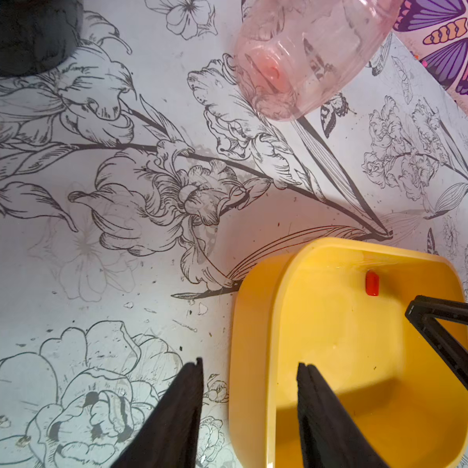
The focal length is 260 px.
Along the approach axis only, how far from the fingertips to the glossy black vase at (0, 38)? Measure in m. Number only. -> 0.079
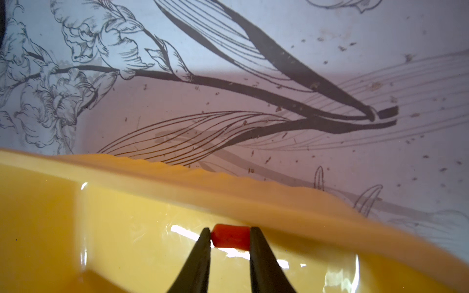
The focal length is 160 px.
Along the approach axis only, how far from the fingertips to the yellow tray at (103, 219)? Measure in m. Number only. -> 0.039
